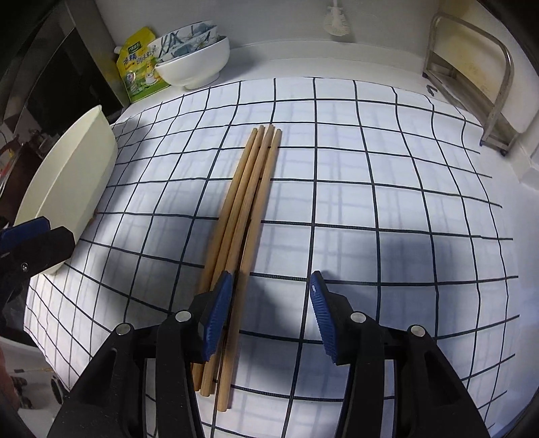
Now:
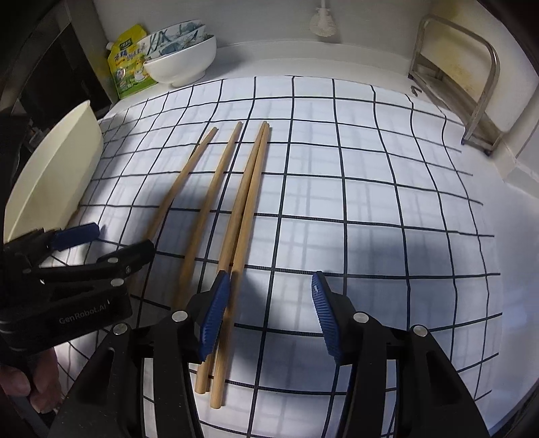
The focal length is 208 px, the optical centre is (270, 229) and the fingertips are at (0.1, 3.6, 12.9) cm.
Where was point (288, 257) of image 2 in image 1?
[320, 266]
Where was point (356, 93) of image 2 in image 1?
[378, 95]
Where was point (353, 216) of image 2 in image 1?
[385, 224]
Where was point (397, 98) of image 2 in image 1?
[418, 99]
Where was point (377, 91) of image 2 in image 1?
[398, 93]
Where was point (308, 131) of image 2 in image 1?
[334, 135]
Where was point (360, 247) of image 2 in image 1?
[391, 255]
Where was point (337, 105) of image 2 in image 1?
[359, 107]
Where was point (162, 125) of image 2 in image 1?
[180, 129]
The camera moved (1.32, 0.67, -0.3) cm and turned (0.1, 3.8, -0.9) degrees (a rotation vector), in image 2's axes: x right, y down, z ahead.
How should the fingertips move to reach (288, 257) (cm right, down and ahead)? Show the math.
Match in image 1: (320, 266)
Lens distortion: too large to triangulate
Depth by eye: about 13.4 cm
Right of the camera = (x - centre x) * depth / focal length = (288 - 270) * 13.4 / 208 = 1.2 cm
Down from the camera = (y - centre y) * depth / focal length = (257 - 229) * 13.4 / 208 = 1.8 cm
Offset = (right, down, depth) - fingertips = (1.2, 1.8, 13.4) - (0.1, 3.6, 12.9) = (1.1, -1.8, 0.5) cm
Would closing now pinch that exact spot? maybe
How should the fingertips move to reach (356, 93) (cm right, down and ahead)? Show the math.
Match in image 1: (378, 95)
Lens distortion: too large to triangulate
Depth by eye: about 18.2 cm
Right of the camera: about 9.7 cm
Down from the camera: about -15.4 cm
Offset = (right, down, depth) - fingertips = (9.7, -15.4, 18.2) - (0.1, 3.6, 12.9) = (9.6, -19.0, 5.3) cm
Would closing now pinch that exact spot? no
